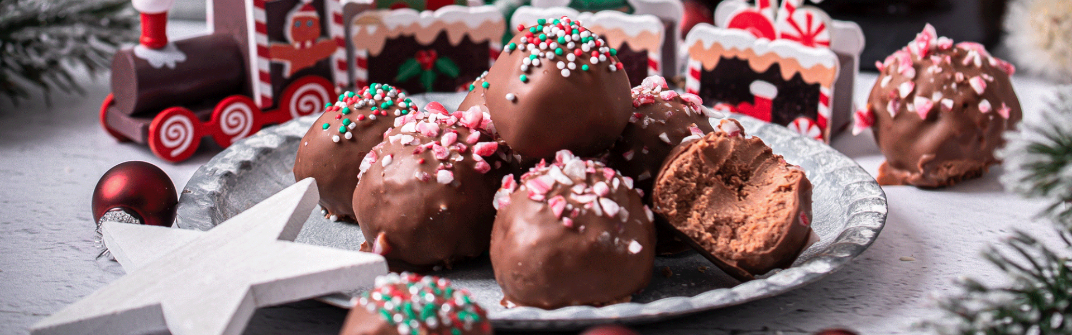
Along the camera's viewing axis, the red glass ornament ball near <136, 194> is 290mm out.
